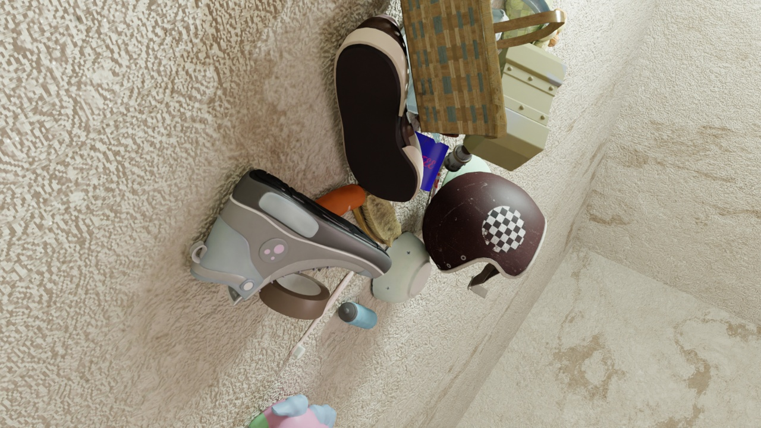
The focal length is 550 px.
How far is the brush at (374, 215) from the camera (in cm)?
93.3
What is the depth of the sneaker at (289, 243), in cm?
69.1
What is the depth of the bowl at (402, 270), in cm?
112.0
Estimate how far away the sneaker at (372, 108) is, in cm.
76.6
